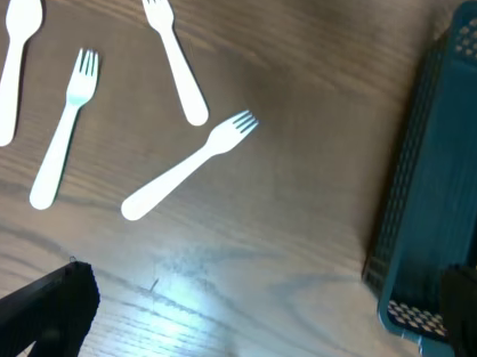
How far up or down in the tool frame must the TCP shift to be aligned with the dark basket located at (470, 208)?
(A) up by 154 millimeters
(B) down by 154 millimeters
B
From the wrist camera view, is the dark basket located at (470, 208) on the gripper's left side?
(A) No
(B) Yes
A
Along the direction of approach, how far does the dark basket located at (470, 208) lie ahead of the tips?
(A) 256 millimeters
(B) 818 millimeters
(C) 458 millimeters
A
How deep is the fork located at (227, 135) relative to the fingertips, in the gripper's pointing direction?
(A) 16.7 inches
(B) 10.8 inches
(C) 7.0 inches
B
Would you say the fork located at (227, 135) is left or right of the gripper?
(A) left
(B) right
A
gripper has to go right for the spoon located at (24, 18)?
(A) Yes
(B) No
B
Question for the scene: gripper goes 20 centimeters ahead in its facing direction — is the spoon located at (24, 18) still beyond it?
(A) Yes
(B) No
A
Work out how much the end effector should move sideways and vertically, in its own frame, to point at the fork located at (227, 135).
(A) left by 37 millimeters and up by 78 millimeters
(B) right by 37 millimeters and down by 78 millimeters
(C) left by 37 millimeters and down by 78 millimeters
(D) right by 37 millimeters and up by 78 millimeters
C
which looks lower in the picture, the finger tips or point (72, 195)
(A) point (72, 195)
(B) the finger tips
B
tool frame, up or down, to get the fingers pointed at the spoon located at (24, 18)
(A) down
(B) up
B
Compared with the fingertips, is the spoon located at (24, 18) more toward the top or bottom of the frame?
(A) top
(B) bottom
A
